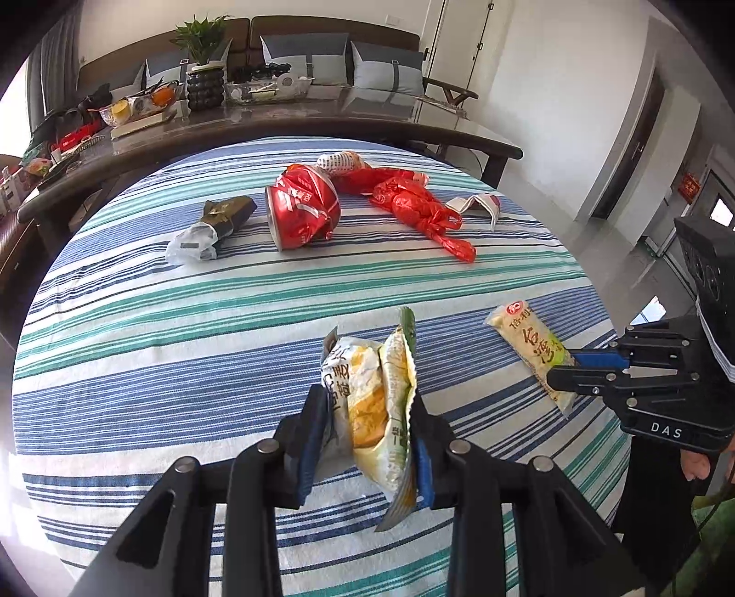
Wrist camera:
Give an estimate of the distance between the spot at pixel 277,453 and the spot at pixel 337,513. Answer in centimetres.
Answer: 6.8 cm or so.
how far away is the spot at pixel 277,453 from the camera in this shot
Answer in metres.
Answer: The camera is 0.072 m from the spot at pixel 277,453.
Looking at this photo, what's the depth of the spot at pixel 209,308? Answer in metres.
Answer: Depth: 0.173 m.
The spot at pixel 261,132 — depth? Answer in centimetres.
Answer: Estimated at 39.9 cm.
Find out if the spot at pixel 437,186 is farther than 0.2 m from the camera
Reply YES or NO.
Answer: YES
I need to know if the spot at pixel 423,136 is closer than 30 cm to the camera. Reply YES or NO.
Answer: NO
